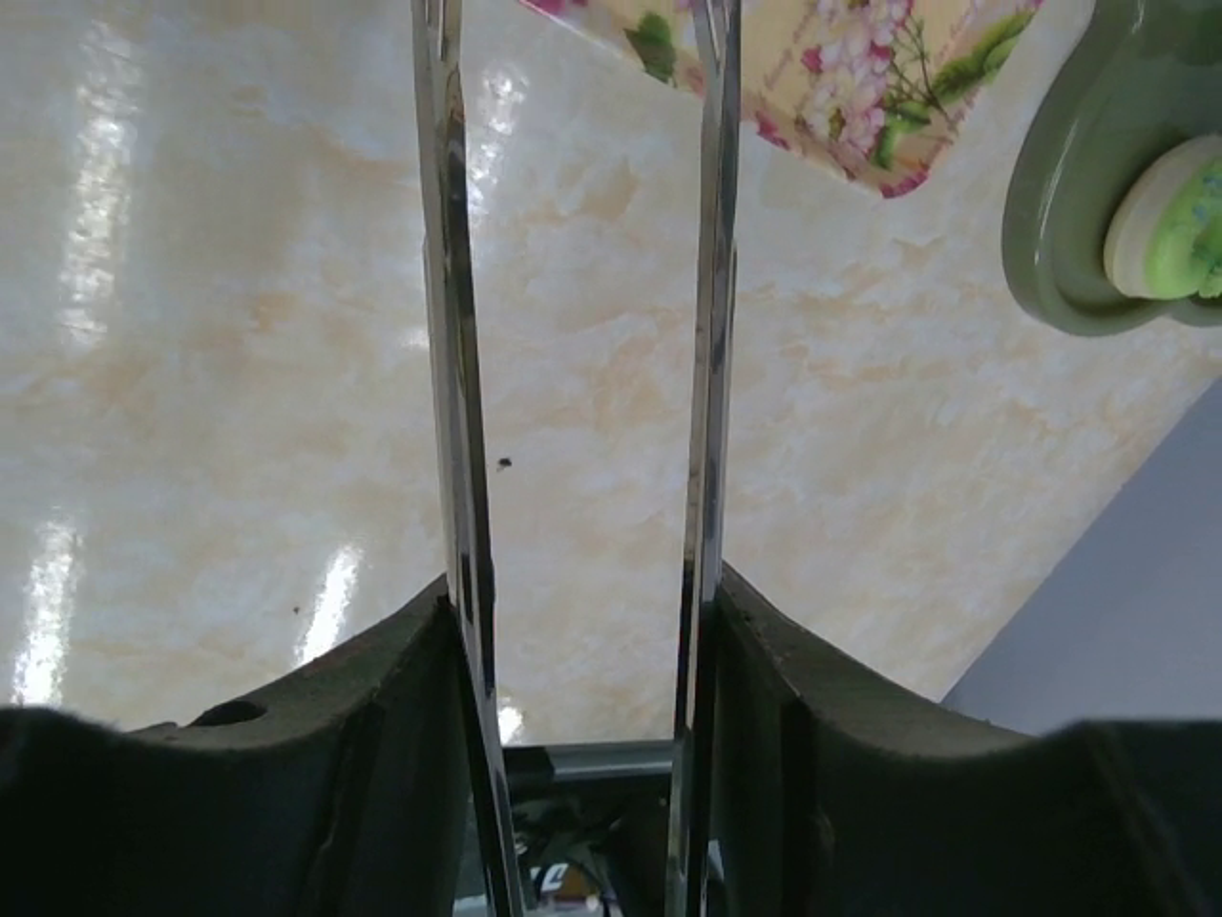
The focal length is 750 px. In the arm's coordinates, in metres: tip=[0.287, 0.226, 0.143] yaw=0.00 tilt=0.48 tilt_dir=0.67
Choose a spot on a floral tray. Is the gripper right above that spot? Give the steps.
Floral tray: pixel (863, 86)
Where the gripper would land: (451, 326)
Gap right in the image ≈ 0.145 m
Gap up in the image ≈ 0.069 m
Image right, in the arm's axes = (cos(yaw), sin(yaw)) = (cos(0.00), sin(0.00)) = (1.000, 0.000)
Image up, in the arm's axes = (-sin(yaw), cos(yaw)) = (0.000, 1.000)
Move = gap right · image right + gap up · image up = 0.145 · (1.000, 0.000) + 0.069 · (0.000, 1.000) = (0.145, 0.069) m
Target = tip + move = (0.287, 0.226) + (0.145, 0.069) = (0.432, 0.295) m
Length of the move = √(0.145² + 0.069²) = 0.161 m
Lined up (within 0.02 m)? 0.161 ≥ 0.02, so no
